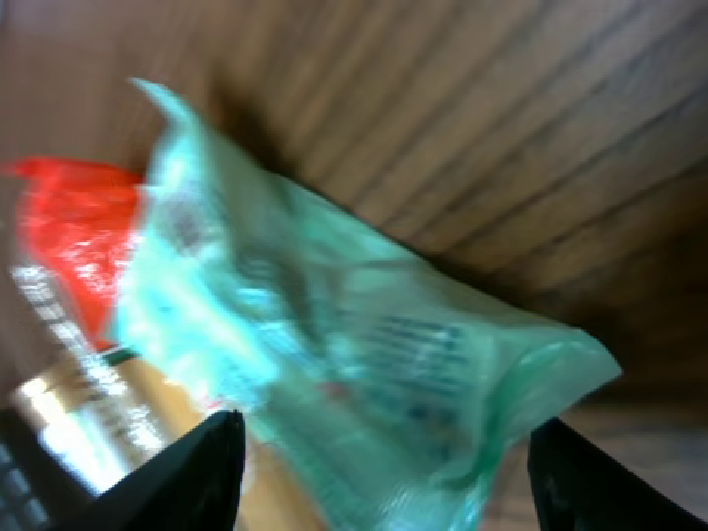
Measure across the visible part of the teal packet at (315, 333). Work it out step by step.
Physical size ≈ 5.9 cm
Opposite edges: (255, 436), (375, 231)
Apparent size = √((375 - 255)² + (436 - 231)²) = 238 px
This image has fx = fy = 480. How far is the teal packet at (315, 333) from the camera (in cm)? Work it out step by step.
Depth = focal length × physical size / apparent size = 480 × 5.9 / 238 = 11.9 cm
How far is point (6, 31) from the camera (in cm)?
21.0
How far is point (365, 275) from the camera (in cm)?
11.8
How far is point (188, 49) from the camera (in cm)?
14.0
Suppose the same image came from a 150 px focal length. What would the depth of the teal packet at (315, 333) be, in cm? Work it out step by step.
Depth = focal length × physical size / apparent size = 150 × 5.9 / 238 = 3.7 cm
